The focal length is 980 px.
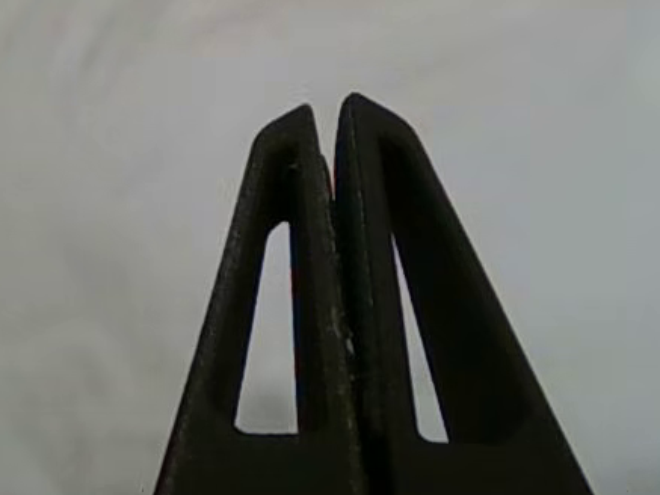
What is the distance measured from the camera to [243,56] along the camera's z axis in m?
0.388

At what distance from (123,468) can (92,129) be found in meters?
0.129

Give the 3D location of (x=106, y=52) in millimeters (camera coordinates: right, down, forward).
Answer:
(-95, -83, 406)

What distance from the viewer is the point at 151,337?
337mm

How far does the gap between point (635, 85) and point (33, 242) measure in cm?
22.7

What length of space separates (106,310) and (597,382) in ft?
0.544

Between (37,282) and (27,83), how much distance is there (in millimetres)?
96

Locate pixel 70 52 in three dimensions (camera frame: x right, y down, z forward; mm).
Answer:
(-113, -85, 416)

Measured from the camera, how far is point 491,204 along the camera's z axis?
1.080 ft

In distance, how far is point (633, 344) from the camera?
306 mm

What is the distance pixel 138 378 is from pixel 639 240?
0.559 ft

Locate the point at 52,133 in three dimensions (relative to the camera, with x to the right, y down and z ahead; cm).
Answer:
(-11.1, -4.6, 38.4)

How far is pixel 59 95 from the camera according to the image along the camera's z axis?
396 mm

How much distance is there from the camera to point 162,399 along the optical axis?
0.333 meters

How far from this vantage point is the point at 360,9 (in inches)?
16.03

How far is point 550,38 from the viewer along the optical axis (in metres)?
0.374

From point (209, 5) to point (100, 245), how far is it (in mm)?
132

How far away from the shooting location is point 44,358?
1.183 ft
